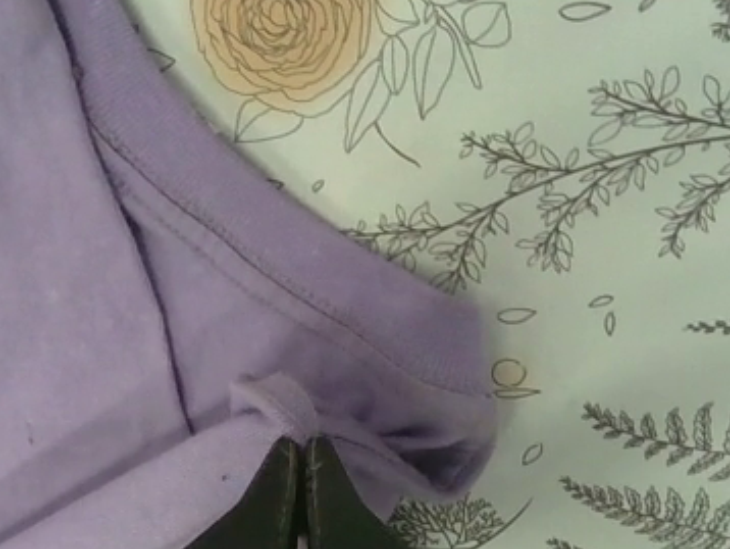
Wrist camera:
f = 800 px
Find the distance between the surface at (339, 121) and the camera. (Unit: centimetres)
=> Roughly 17.3 centimetres.
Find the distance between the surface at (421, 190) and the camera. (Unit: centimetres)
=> Roughly 17.4 centimetres.
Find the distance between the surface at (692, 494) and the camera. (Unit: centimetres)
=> Roughly 18.4 centimetres.
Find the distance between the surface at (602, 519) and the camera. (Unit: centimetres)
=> Roughly 19.0 centimetres.
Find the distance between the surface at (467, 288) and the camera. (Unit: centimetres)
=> Roughly 17.9 centimetres.
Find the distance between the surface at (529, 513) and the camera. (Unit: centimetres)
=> Roughly 19.3 centimetres.
